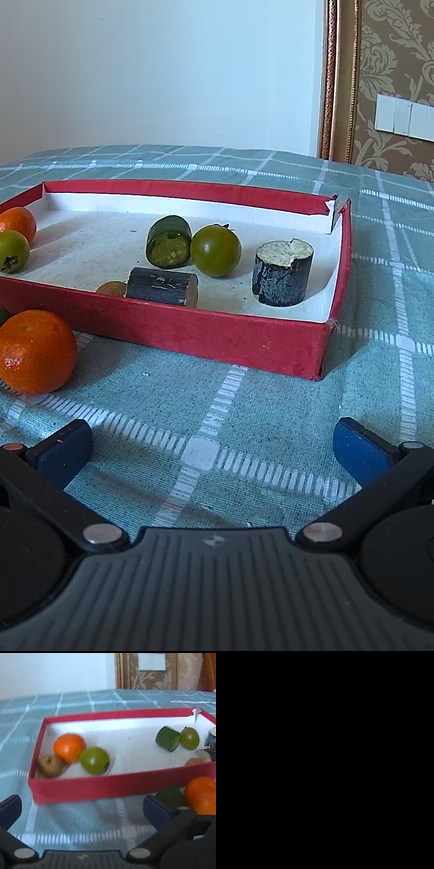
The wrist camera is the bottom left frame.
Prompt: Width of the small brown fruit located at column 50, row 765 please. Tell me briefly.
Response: 34 mm

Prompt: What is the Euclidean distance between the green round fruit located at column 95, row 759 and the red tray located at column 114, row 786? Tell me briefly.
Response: Estimated: 46 mm.

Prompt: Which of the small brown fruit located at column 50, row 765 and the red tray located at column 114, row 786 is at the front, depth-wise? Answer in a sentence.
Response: I'd say the red tray.

